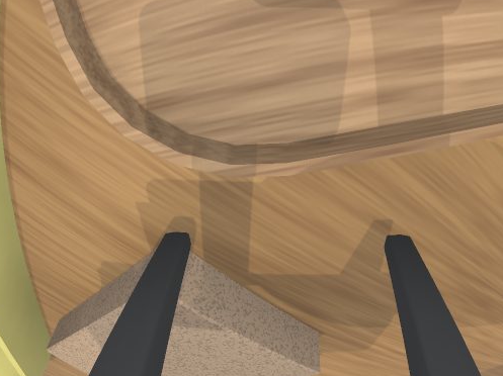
Which horizontal and vertical shift centers the end effector on the box at pixel (201,334)? A rough figure will do. Spell it out.
Answer: left by three centimetres, down by four centimetres
Fingertips to point (147,45): how far? A rough figure will do. Spell it out.
Answer: six centimetres
Tell me if point (357,83) is further right than the fingers.
Answer: yes
From the hand camera, give point (357,83)'s vertical offset from the gripper centerline. A rough figure will do. Spell it out.
Answer: up by four centimetres
